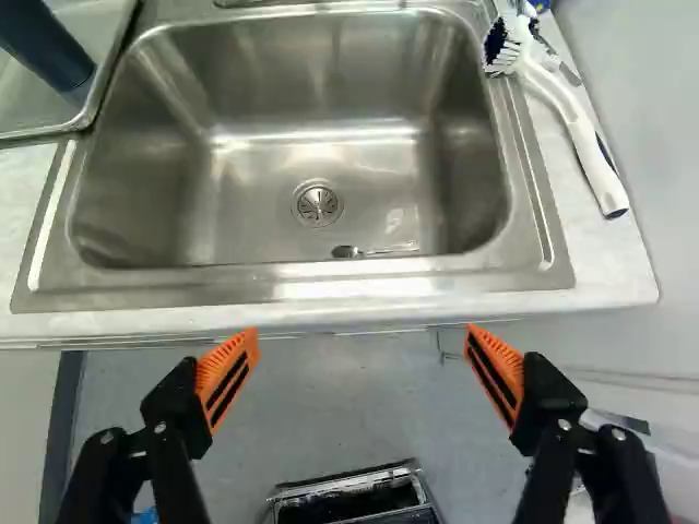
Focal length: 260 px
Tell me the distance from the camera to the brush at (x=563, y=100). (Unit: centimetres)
31.8
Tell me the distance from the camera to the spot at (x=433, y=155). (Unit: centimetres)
52.9
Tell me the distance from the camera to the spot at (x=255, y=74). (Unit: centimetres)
46.8
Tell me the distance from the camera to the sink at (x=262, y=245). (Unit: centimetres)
51.3
